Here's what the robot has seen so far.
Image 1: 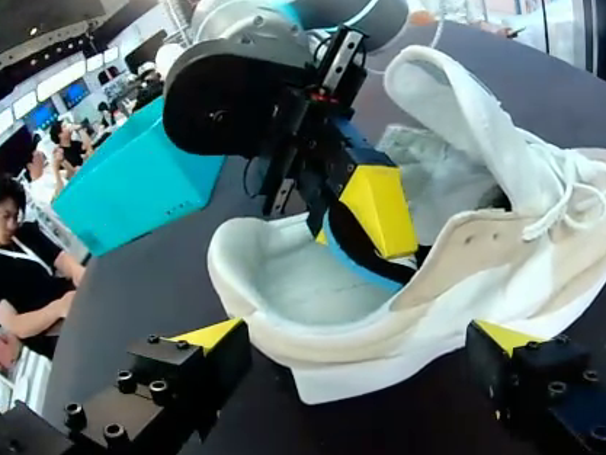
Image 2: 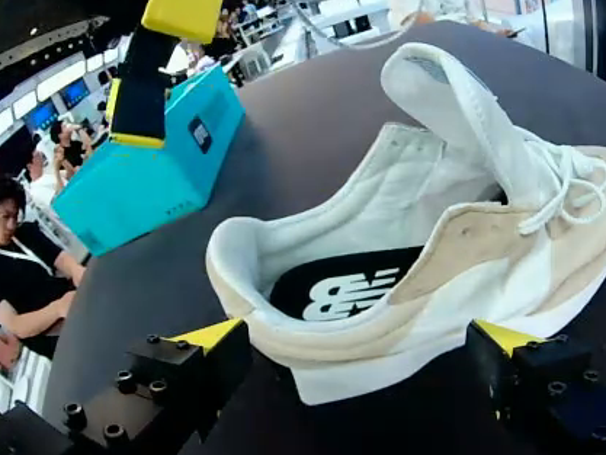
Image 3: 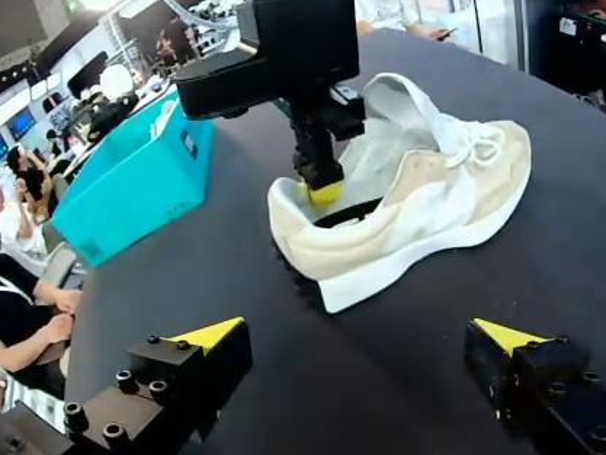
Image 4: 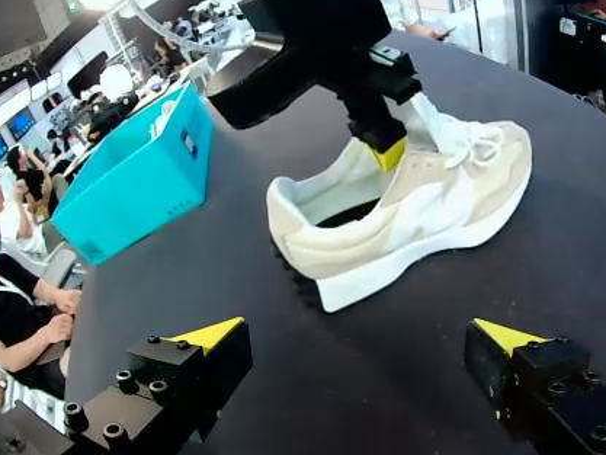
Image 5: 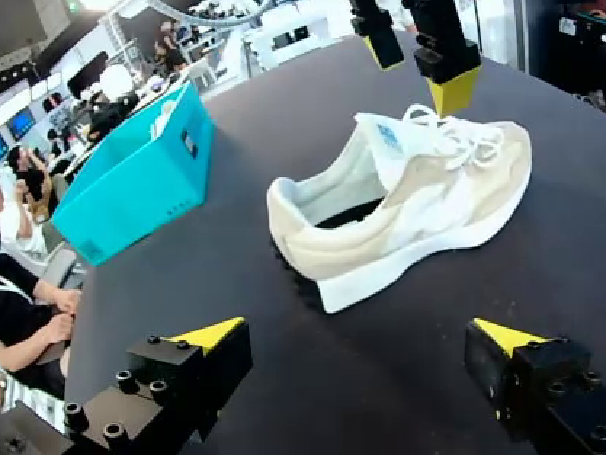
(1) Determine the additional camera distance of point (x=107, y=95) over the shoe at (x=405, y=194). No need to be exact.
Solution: About 3.35 m.
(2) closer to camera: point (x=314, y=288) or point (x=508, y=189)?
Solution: Point (x=508, y=189), I think.
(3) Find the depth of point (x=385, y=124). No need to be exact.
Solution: Depth: 0.23 m.
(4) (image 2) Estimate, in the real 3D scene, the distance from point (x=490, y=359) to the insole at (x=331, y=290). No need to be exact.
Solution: ~0.11 m
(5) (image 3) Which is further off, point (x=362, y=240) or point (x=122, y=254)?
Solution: I think point (x=122, y=254).
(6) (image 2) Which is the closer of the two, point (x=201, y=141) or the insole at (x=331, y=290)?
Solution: The insole at (x=331, y=290), it seems.
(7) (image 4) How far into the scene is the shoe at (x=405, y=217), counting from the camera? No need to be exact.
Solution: Around 0.22 m.
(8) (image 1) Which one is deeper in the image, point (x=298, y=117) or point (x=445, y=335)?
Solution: Point (x=298, y=117) sits farther back.
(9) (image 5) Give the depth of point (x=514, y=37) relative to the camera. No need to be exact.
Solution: Point (x=514, y=37) sits about 1.31 m away.
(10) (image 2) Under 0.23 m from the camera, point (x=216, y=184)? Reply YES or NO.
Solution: NO.
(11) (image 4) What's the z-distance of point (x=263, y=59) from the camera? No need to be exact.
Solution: 0.15 m.
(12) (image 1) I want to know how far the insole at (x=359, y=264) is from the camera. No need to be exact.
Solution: Maybe 0.13 m.
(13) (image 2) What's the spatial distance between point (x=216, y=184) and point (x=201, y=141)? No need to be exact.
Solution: Best guess: 0.07 m.
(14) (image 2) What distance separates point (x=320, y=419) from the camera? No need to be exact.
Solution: It's roughly 0.17 m from the lens.
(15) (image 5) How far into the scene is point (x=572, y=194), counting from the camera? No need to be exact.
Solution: Looks like 0.24 m.
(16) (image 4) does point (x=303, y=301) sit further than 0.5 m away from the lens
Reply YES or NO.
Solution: NO.
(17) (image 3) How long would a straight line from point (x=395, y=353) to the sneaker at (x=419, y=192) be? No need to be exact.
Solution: Around 0.13 m, point to point.
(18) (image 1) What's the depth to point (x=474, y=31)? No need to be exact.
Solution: 0.57 m.
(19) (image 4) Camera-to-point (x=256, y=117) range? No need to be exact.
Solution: The camera is 0.16 m from point (x=256, y=117).
